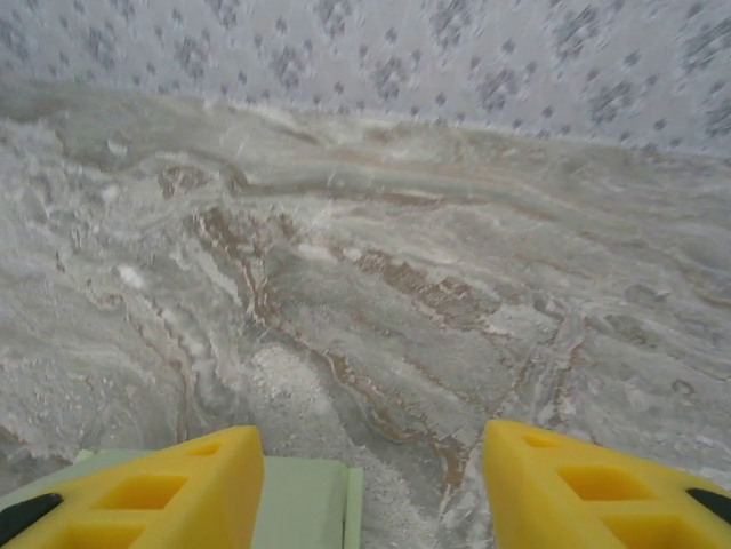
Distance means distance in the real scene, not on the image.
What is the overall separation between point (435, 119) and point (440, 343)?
0.951 feet

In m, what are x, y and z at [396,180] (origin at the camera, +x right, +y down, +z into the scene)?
(0.029, -0.094, 0.441)

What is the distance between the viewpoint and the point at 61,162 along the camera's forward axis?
1.502ft

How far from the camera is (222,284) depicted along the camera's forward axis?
37.0 centimetres

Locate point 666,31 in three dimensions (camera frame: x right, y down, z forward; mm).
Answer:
(268, -218, 395)

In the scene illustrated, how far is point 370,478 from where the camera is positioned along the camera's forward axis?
0.282 metres

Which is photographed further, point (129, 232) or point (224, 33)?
point (224, 33)

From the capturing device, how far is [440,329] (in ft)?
1.129

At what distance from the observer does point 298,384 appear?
319 millimetres

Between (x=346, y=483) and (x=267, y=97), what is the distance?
1.452 feet

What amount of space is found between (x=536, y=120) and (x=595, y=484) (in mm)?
488

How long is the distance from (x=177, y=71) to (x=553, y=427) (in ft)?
1.788

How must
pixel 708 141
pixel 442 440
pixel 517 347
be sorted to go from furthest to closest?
pixel 708 141 > pixel 517 347 > pixel 442 440

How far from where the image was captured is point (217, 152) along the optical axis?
1.528 feet

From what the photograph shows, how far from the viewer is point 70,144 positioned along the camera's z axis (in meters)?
0.475

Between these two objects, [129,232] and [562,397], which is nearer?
[562,397]

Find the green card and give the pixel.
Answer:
[299, 503]

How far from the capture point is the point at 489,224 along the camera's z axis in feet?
1.332
